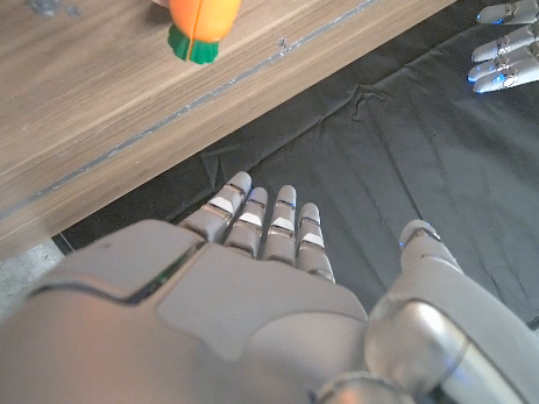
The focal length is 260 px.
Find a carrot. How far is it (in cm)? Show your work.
Pixel: (204, 13)
Edges: (173, 23), (232, 25)
Apparent size = sqrt((232 - 173)**2 + (25 - 23)**2) = 59 px
Actual size ~ 3.4 cm
Depth = focal length * actual size / apparent size = 260 * 3.4 / 59 = 15.0 cm
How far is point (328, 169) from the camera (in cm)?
62.4
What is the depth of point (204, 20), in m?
0.150
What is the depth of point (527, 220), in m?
0.664
